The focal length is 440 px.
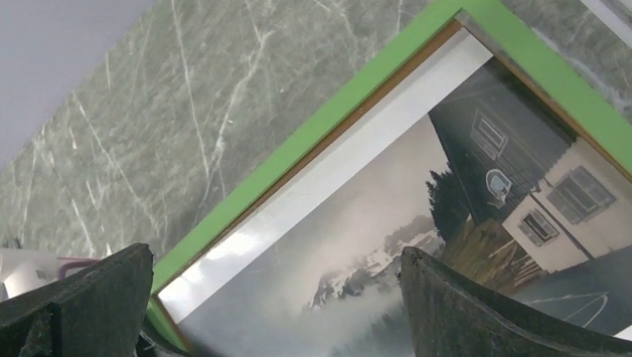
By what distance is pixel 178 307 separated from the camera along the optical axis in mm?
468

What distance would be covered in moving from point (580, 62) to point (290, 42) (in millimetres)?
291

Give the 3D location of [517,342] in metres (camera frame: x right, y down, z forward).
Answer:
(0.033, 0.027, 0.072)

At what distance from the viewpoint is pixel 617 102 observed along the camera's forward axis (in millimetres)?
362

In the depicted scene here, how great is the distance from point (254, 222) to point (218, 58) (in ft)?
0.769

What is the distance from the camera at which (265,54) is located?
0.528 metres

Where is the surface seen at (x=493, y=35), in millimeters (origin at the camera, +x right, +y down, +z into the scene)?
(150, -121, 383)

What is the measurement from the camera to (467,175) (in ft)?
1.242

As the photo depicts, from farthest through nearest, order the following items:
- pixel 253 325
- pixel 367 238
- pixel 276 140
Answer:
pixel 276 140 → pixel 253 325 → pixel 367 238

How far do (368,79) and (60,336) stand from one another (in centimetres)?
37.1

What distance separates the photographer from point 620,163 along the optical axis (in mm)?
333

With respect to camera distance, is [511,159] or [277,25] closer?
[511,159]

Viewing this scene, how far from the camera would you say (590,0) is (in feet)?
1.271

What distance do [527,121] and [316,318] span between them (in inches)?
10.31

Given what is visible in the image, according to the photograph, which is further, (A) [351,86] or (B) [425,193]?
(A) [351,86]

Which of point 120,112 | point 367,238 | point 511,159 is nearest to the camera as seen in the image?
point 511,159

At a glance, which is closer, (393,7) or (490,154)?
(490,154)

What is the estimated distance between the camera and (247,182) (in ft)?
1.482

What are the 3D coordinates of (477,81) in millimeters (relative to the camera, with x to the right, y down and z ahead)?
(138, -82, 386)

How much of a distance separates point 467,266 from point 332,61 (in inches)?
10.07

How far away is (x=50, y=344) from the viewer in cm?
8.2

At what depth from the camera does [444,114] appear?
393 mm

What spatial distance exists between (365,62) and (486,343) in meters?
0.413
